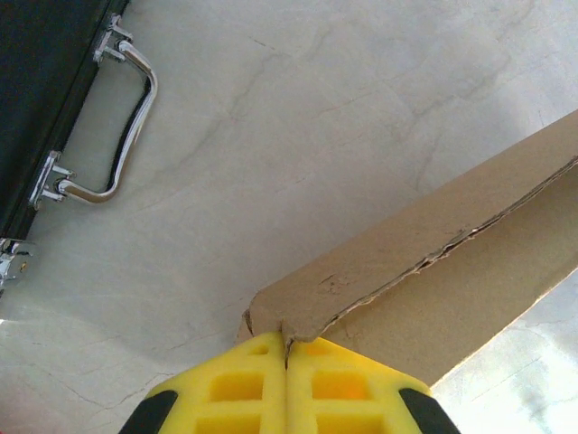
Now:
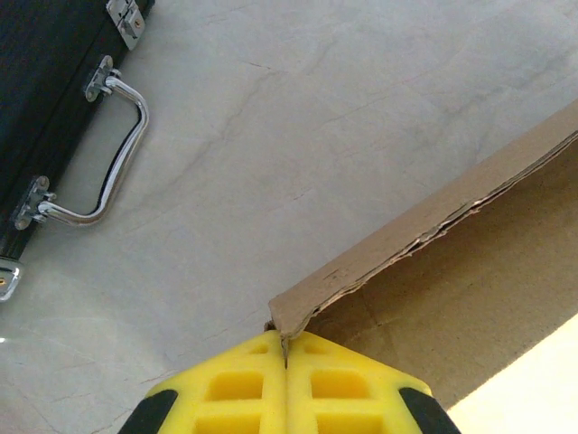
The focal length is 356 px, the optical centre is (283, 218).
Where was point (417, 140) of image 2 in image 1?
[393, 135]
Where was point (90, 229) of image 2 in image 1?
[101, 205]
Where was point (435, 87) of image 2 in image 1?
[408, 89]
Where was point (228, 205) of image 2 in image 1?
[240, 185]
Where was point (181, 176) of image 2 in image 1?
[192, 154]
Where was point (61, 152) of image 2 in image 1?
[71, 123]
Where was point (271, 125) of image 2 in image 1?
[276, 108]
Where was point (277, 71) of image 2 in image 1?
[280, 54]
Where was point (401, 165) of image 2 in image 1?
[380, 156]
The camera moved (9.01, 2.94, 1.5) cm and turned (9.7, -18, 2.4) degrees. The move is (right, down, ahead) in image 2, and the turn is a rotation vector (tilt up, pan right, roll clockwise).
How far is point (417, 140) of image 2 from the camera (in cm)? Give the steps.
Match in image 1: (393, 135)
Lens distortion: small
Without the rotation = (393, 135) rotated by (-9.7, 18, -2.4) degrees = (525, 181)
Disparity in x = 525 − 417 = 108 px
Pixels from centre = 525 − 283 = 242 px
Depth = (focal length × move right − pixels from centre × move ahead) ÷ disparity = (356 × 9.01 − 242 × 1.5) ÷ 108 = (3207.56 − 363) ÷ 108 = 2844.56 ÷ 108 = 26.3 cm
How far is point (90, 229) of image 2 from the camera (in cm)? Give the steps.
Match in image 1: (101, 205)
Lens distortion: small
Without the rotation = (101, 205) rotated by (-9.7, 18, -2.4) degrees = (226, 269)
Disparity in x = 226 − 90 = 136 px
Pixels from centre = 226 − 283 = -57 px
Depth = (focal length × move right − pixels from centre × move ahead) ÷ disparity = (356 × 9.01 − (-57) × 1.5) ÷ 136 = (3207.56 − (-85.5)) ÷ 136 = 3293.06 ÷ 136 = 24.2 cm
